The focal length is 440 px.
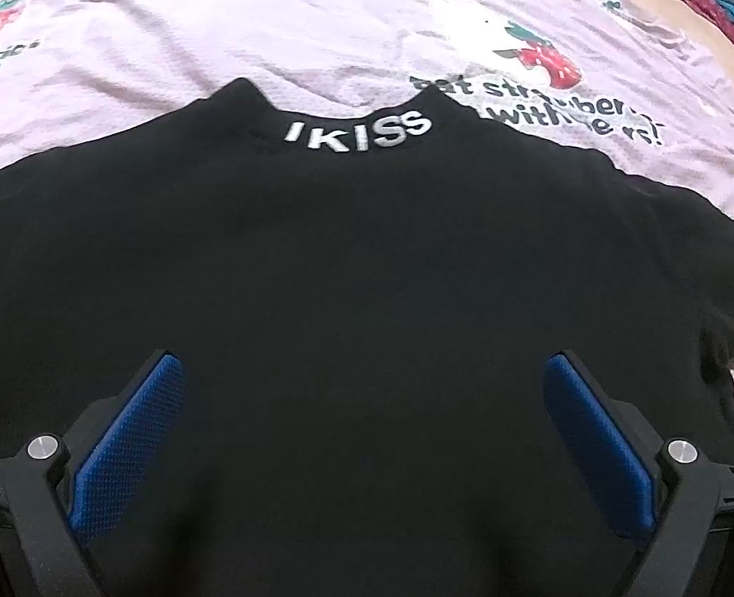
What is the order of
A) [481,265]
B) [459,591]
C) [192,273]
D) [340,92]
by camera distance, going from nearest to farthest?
[459,591], [192,273], [481,265], [340,92]

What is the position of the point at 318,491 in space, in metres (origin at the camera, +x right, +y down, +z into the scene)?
(-0.017, 0.072, 0.152)

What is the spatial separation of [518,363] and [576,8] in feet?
1.703

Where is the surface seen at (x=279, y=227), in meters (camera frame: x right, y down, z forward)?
(-0.042, -0.034, 0.208)

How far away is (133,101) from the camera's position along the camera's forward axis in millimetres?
237

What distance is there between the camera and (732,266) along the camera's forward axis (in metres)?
0.249

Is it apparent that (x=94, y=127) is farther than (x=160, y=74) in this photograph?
No

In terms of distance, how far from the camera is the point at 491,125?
0.883 ft

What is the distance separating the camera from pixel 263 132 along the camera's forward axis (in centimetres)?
23.3

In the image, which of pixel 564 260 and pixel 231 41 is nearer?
pixel 564 260

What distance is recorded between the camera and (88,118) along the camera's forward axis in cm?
22.5

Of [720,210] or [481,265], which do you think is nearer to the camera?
[481,265]

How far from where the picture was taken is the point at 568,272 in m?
0.218

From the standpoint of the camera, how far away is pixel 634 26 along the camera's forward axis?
0.472 m

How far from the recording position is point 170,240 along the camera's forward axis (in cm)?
19.2

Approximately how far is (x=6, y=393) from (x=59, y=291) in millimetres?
54

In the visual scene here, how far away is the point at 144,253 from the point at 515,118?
10.53 inches

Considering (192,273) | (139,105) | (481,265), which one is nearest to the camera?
(192,273)

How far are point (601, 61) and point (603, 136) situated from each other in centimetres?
15.4

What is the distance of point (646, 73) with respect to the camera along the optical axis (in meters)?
0.385

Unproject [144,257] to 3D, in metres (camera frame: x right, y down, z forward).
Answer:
(-0.102, -0.016, 0.184)

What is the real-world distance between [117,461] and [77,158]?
197 mm

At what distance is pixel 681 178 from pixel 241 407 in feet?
1.212
